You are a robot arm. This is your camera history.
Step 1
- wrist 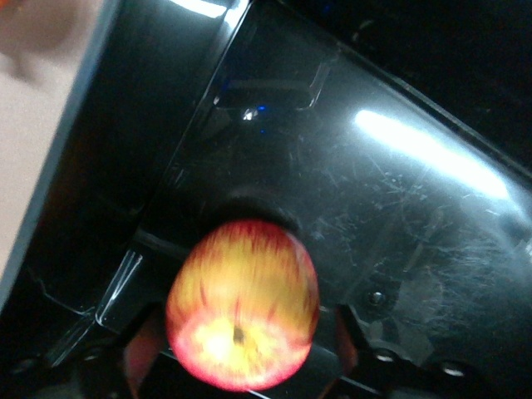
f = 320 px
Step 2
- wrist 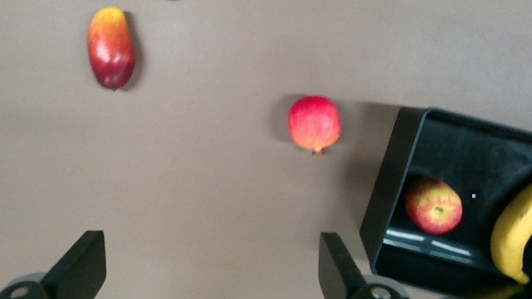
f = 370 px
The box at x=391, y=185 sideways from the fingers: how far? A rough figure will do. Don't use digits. Right by twenty-three centimetres
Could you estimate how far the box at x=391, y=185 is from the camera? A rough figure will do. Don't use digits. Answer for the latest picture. Fifty centimetres
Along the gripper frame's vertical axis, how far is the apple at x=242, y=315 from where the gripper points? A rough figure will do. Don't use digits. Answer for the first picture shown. Up by two centimetres
